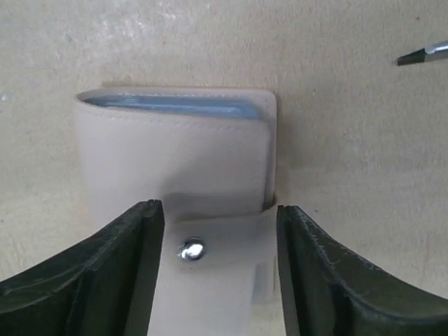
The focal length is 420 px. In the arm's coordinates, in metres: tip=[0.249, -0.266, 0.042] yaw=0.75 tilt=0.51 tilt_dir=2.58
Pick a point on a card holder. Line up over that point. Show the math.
Card holder: pixel (190, 159)
Spot straight below the gripper: (220, 206)
Gap right in the image: about -0.011 m
Gap up in the image: about 0.018 m
Image right, in the arm's axes = (cos(yaw), sin(yaw)) = (cos(0.75), sin(0.75)) = (0.732, 0.682)
Image up, in the arm's axes = (-sin(yaw), cos(yaw)) = (-0.682, 0.732)
Move = gap right * image right + gap up * image up = -0.011 * (0.732, 0.682) + 0.018 * (-0.682, 0.732) = (-0.020, 0.006) m
New position = tip + move = (0.249, -0.266) + (-0.020, 0.006) = (0.229, -0.260) m
Distance to move = sqrt((-0.020)^2 + 0.006^2) = 0.021 m
Already lined up (within 0.02 m)? 0.021 >= 0.02, so no
